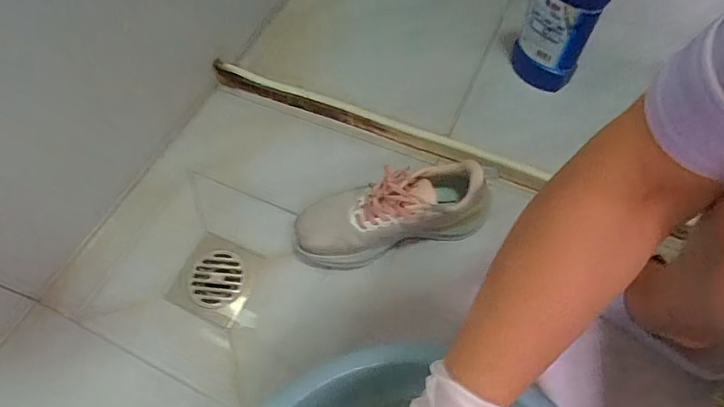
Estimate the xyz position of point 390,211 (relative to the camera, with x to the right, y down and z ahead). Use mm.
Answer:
(33, 9, 511)

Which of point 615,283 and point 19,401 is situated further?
point 19,401

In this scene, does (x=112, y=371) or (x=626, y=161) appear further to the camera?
(x=112, y=371)

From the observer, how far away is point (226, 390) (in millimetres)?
508

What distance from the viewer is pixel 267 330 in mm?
544

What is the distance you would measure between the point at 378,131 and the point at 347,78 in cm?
41.2

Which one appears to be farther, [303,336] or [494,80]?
[494,80]

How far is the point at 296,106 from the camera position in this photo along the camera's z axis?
2.284ft

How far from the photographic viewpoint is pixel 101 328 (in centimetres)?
54.8

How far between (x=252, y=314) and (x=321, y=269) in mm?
101

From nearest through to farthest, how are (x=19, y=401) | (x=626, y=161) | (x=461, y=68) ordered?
(x=626, y=161)
(x=19, y=401)
(x=461, y=68)

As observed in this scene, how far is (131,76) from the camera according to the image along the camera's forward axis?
76.2cm

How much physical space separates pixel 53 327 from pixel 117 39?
0.455 m

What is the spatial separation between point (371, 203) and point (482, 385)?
29.8cm

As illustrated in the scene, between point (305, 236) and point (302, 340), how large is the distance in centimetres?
12.6

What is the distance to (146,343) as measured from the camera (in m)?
0.536

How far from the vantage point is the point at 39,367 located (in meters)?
0.526

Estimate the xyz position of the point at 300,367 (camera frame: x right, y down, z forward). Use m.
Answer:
(-0.073, 0.194, 0.523)

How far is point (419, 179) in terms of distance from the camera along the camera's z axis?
0.540 m

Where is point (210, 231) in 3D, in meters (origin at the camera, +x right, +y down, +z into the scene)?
(-0.209, 0.038, 0.609)

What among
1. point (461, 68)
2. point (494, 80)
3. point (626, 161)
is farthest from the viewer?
point (461, 68)

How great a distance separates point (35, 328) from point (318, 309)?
35.1cm

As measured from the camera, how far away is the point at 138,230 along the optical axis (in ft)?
2.044
